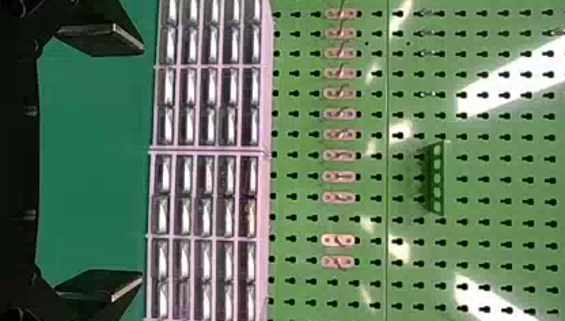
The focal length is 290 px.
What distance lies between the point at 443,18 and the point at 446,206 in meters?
0.45

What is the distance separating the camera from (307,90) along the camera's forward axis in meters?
0.71

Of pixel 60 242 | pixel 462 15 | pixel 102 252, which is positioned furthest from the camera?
pixel 462 15

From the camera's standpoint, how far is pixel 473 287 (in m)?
0.66

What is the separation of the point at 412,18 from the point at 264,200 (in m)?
0.56

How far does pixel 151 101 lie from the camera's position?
0.58m

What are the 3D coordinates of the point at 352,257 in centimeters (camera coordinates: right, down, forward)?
(16.3, 22.7, 68.1)

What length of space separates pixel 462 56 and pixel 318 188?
18.76 inches

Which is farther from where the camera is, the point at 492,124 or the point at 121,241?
the point at 492,124

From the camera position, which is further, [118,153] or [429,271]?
[429,271]

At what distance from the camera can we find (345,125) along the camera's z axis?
70.1cm

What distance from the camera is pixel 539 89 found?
674 millimetres

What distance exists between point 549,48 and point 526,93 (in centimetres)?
11.5

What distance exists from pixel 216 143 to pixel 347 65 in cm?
37.2

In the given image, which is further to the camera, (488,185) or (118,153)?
(488,185)

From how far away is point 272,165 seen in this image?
2.324 feet

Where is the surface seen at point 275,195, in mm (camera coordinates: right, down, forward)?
(-18, 86, 733)

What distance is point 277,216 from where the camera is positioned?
699 millimetres

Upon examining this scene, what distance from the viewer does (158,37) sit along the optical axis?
582mm

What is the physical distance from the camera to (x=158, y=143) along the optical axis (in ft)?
1.88

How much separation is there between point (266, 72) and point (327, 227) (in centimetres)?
37.8

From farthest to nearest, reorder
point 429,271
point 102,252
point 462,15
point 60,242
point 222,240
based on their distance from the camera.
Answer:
point 462,15
point 429,271
point 222,240
point 102,252
point 60,242

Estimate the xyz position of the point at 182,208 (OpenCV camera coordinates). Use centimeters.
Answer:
(-18.9, 9.1, 55.6)
